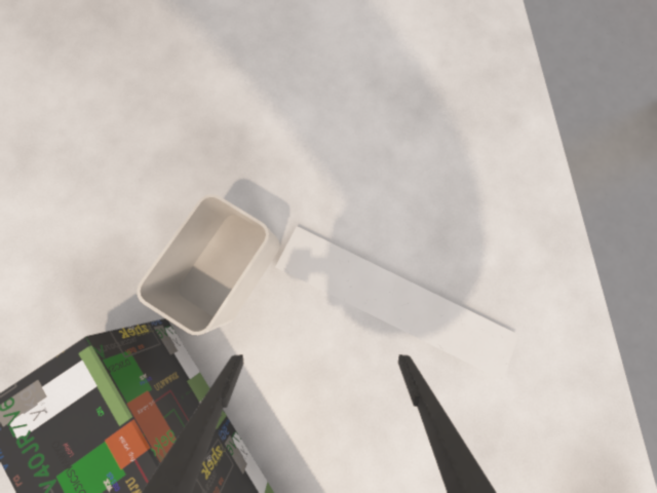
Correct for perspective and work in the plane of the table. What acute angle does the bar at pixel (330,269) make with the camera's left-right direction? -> 26 degrees
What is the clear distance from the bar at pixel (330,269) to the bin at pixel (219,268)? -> 0.004 m
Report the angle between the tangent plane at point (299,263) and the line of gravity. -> 90 degrees
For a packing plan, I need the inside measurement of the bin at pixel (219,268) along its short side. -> 0.042 m
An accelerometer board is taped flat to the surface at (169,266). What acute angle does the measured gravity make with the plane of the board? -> 0 degrees
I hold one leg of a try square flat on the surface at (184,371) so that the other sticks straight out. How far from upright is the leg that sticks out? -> 90 degrees
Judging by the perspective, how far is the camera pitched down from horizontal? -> 81 degrees
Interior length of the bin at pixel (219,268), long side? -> 0.066 m
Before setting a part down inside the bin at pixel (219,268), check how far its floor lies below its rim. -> 0.038 m
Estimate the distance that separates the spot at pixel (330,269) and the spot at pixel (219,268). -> 0.077 m
